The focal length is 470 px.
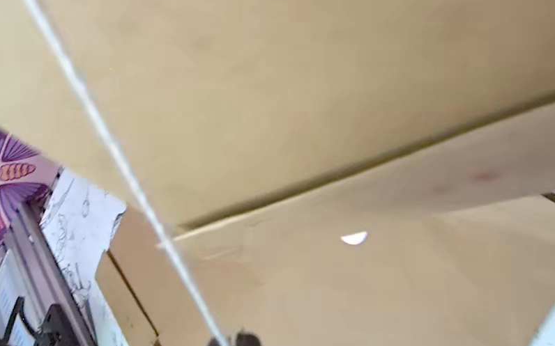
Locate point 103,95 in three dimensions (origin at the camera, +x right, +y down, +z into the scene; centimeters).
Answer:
(-3.7, -1.5, 9.4)

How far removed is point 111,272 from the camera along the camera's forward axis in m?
0.554

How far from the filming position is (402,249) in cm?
34.4

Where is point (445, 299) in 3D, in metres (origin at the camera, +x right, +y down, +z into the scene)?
(0.103, 0.071, 0.323)

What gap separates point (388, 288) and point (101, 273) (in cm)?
36.3

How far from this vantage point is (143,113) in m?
0.099

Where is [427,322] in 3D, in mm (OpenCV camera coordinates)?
(93, 86, 329)

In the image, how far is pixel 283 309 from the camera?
1.310ft

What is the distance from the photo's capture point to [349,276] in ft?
1.198

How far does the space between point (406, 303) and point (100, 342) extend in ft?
1.239

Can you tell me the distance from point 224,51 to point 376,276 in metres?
0.293

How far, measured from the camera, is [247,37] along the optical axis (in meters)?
0.081

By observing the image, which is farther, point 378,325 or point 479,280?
point 378,325

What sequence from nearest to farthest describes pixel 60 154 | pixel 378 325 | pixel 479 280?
1. pixel 60 154
2. pixel 479 280
3. pixel 378 325

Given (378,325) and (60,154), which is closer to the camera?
(60,154)

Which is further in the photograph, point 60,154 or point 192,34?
point 60,154

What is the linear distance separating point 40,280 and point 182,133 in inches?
26.17

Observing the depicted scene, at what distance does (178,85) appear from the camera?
0.092 meters

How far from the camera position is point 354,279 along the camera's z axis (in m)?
0.363

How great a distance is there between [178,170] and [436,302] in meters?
0.255

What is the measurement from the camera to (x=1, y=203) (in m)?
0.738

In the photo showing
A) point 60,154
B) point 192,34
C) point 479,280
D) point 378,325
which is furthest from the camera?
point 378,325

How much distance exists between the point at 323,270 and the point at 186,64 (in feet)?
1.015
